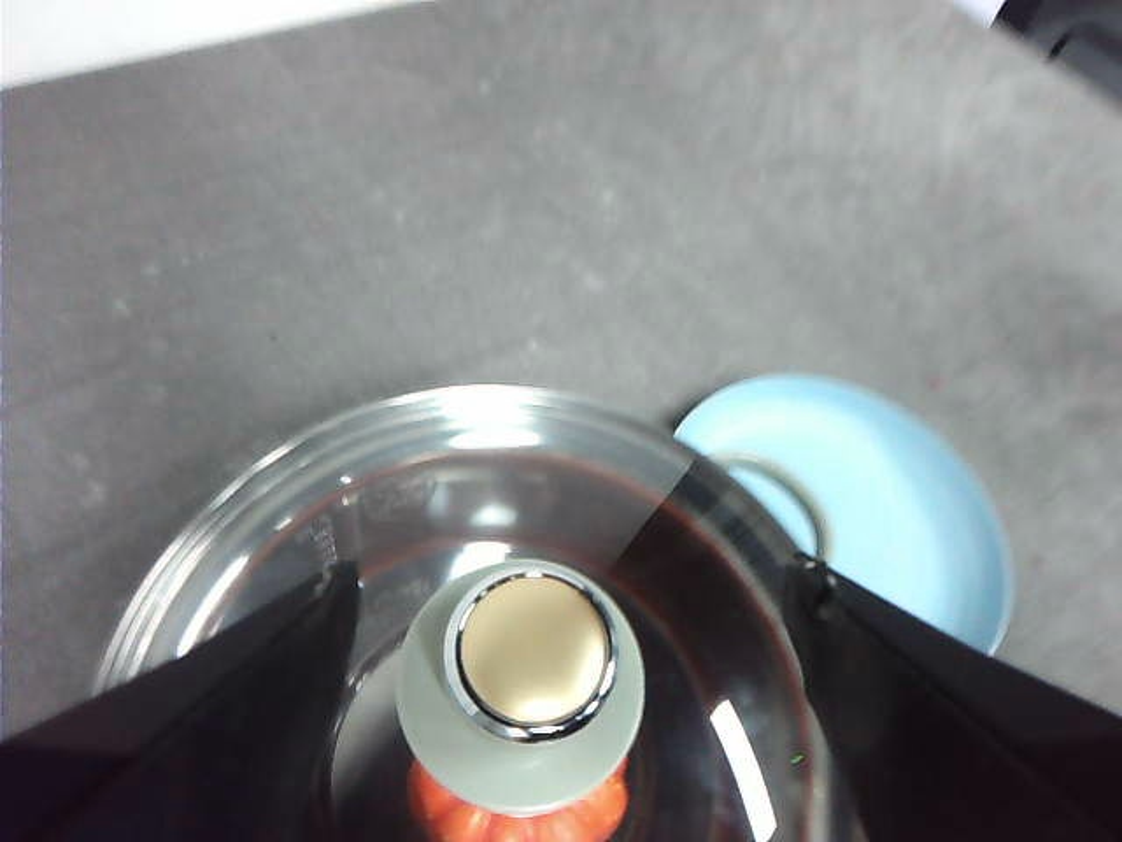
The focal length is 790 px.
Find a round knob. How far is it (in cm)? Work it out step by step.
Pixel: (530, 655)
Edge pixels: (482, 704), (589, 597)
Size in pixels = sqrt((589 - 482)^2 + (704 - 597)^2) = 151 px
Actual size ≈ 3.9 cm
Distance = focal length * actual size / size in pixels = 790 * 3.9 / 151 = 20.4 cm
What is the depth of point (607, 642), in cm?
21.0
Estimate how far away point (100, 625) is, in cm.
37.7
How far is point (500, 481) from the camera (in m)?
0.32
